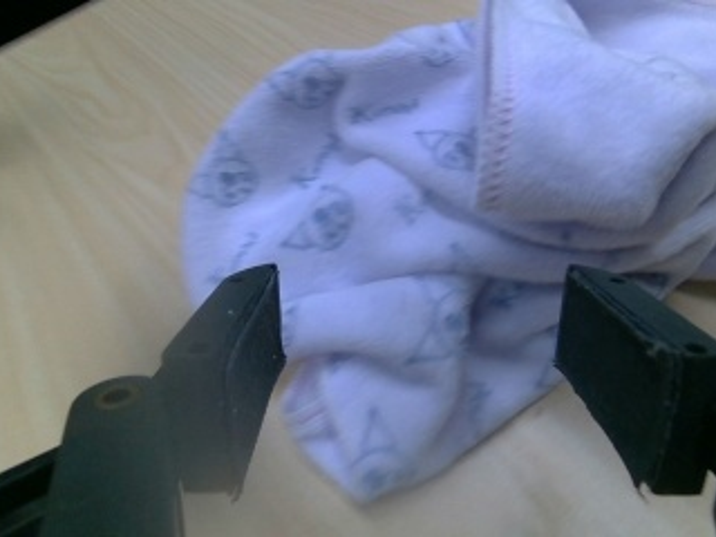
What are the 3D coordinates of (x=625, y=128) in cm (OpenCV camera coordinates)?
(6.9, -3.6, 12.3)

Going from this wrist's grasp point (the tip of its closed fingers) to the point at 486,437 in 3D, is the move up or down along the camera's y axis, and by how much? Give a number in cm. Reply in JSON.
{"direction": "down", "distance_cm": 4.8}

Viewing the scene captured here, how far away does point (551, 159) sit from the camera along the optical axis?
0.414 ft

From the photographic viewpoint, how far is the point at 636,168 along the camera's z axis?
12.2cm

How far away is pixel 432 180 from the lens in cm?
15.1

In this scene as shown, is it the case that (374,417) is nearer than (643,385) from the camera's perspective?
No

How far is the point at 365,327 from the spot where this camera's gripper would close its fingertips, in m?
0.04

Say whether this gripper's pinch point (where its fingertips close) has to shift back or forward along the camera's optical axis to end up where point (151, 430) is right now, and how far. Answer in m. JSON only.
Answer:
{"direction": "back", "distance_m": 0.054}

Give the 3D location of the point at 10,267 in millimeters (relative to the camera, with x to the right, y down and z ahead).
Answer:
(-178, -1, 255)

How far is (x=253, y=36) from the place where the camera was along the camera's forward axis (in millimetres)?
339

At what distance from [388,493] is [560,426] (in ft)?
0.19

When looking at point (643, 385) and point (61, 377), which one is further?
point (61, 377)

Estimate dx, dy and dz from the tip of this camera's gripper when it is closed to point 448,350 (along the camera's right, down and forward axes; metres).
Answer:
(0.014, 0.018, 0.033)

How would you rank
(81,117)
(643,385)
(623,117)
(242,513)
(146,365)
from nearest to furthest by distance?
(643,385)
(623,117)
(242,513)
(146,365)
(81,117)

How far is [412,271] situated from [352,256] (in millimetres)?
21

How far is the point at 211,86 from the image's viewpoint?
31.3cm

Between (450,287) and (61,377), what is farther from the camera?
(61,377)

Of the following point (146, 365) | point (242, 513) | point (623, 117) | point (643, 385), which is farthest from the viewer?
point (146, 365)

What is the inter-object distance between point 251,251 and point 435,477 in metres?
0.10

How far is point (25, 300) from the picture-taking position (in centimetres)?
23.8

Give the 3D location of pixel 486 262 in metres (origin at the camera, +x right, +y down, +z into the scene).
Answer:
(0.039, -0.002, 0.148)

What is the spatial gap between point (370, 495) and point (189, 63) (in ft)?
1.01

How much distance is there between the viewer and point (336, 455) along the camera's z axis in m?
0.15

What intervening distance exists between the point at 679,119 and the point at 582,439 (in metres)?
0.10

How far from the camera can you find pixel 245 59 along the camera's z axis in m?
0.32

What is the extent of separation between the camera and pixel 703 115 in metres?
0.12

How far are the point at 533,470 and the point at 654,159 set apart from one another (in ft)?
0.31
